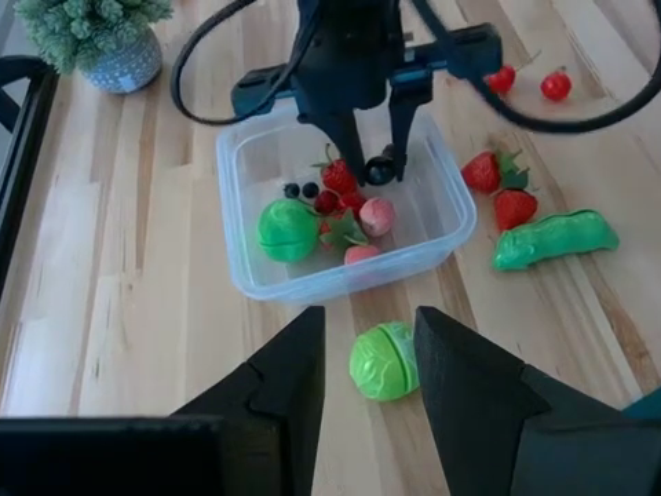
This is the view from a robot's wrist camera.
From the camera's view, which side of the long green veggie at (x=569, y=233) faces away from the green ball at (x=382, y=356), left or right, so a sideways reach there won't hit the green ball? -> Right.
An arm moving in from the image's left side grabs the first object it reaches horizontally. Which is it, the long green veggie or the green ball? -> The green ball.
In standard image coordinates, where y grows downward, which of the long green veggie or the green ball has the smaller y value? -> The long green veggie.
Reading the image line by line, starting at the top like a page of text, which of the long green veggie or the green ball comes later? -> The green ball.
